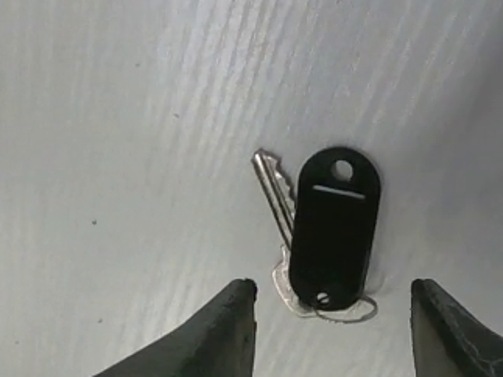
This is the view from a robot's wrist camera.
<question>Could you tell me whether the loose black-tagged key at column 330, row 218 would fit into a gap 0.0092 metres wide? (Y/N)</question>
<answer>N.</answer>
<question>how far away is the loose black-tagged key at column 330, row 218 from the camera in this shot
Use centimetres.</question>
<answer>Approximately 16.2 centimetres.</answer>
